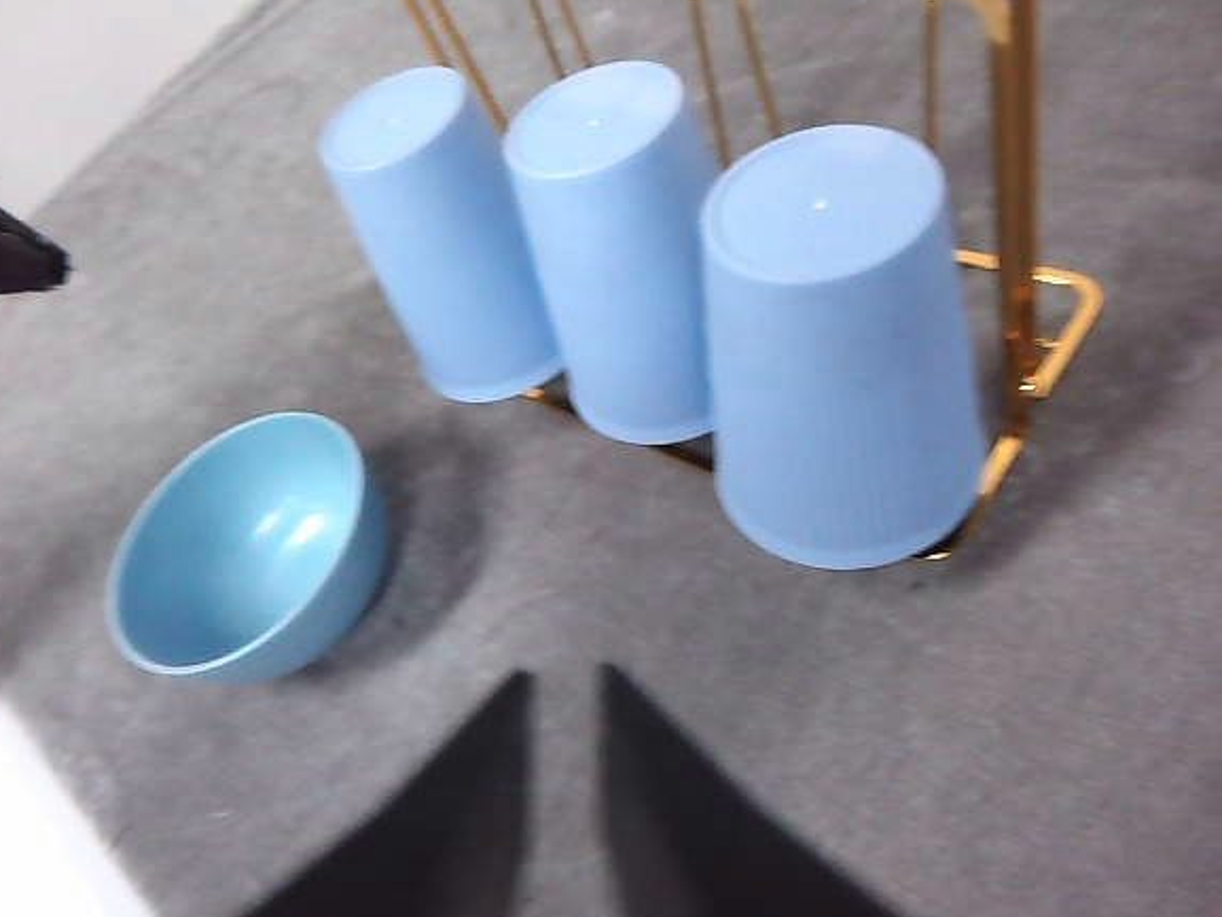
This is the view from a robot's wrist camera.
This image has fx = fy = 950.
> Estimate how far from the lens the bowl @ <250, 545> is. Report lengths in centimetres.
About 43.8 centimetres
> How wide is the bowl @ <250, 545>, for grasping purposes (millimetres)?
About 120 millimetres
